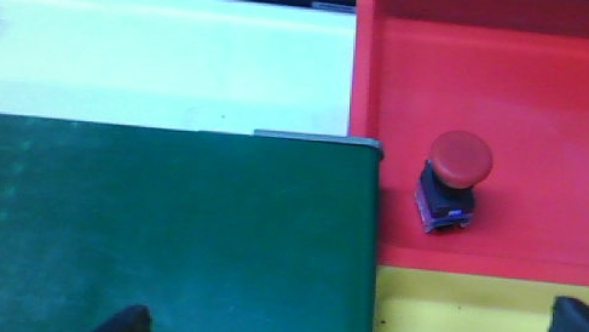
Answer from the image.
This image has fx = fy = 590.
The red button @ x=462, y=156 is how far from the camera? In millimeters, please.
354 mm
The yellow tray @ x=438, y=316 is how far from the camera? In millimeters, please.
387 mm
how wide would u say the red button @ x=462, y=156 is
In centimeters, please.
3.6 cm
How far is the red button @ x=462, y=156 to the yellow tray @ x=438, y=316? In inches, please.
4.2 in
